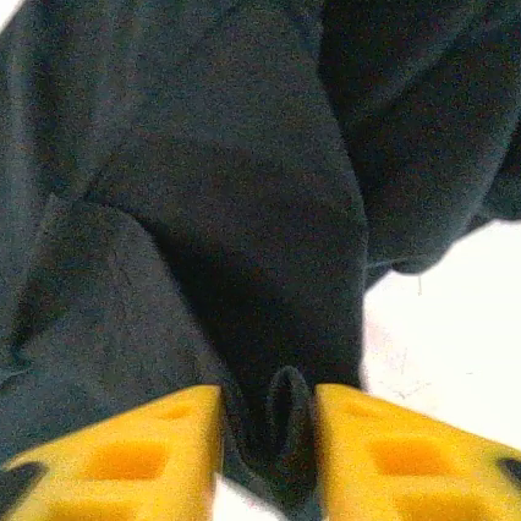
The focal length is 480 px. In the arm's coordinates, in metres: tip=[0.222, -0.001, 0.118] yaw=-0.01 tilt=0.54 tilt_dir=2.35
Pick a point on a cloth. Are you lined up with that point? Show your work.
Cloth: pixel (214, 130)
Going straight down, the gripper lands at: (327, 344)
Offset right in the image ≈ -0.040 m
Offset up in the image ≈ 0.062 m
Image right, in the arm's axes = (cos(yaw), sin(yaw)) = (cos(-0.01), sin(-0.01)) = (1.000, -0.010)
Image up, in the arm's axes = (-sin(yaw), cos(yaw)) = (0.010, 1.000)
Move = offset right × image right + offset up × image up = -0.040 × (1.000, -0.010) + 0.062 × (0.010, 1.000) = (-0.039, 0.062) m
Target = tip + move = (0.222, -0.001) + (-0.039, 0.062) = (0.183, 0.061) m
Length of the move = √((-0.039)² + 0.062²) = 0.073 m
Lined up (within 0.02 m)? 0.073 ≥ 0.02, so no
